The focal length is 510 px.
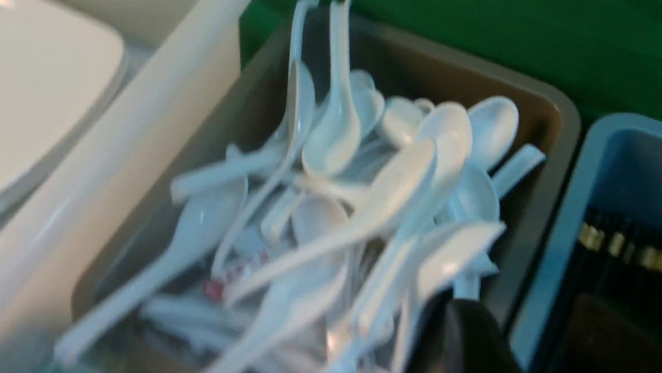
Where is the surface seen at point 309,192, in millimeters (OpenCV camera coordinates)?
(-13, 3, 312)

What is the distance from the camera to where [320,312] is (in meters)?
0.287

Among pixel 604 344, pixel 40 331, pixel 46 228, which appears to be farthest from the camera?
pixel 40 331

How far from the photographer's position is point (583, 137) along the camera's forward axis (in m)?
0.343

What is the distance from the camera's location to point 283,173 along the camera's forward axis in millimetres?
319

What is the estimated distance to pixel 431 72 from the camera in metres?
0.359

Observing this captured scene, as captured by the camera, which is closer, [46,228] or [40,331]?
[46,228]

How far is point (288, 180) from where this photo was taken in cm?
31.9

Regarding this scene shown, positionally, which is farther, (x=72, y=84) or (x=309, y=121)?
(x=72, y=84)

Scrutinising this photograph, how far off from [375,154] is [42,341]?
23.0 cm

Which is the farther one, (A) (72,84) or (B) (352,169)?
(A) (72,84)

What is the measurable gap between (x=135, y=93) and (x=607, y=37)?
282 millimetres

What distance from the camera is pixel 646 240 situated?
37.0 centimetres

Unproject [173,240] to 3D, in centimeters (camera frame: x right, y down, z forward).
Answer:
(-9.6, 3.3, 31.5)

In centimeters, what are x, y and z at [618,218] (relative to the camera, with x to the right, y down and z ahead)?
(21.2, 2.4, 37.8)

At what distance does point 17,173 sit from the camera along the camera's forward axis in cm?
39.2

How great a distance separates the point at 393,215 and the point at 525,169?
91 mm

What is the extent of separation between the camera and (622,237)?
0.371 m

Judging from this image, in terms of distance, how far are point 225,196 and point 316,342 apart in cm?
10.4

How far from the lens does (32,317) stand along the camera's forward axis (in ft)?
0.956

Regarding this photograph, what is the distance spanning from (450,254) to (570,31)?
169 millimetres

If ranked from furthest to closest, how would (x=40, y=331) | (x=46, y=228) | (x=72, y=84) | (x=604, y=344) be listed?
(x=72, y=84)
(x=40, y=331)
(x=46, y=228)
(x=604, y=344)

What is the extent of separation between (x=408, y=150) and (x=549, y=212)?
0.091 metres
